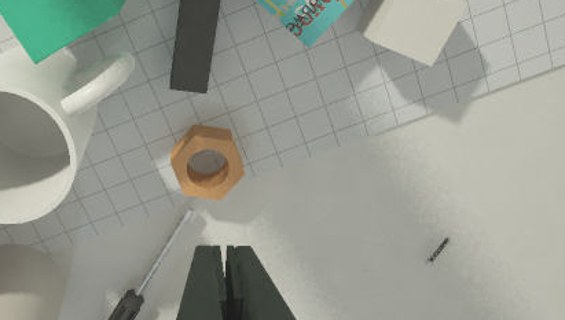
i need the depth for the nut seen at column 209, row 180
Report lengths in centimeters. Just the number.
37.2
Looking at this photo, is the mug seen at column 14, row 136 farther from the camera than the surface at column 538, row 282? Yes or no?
No.
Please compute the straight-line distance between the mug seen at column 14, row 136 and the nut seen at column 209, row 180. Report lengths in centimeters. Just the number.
12.2
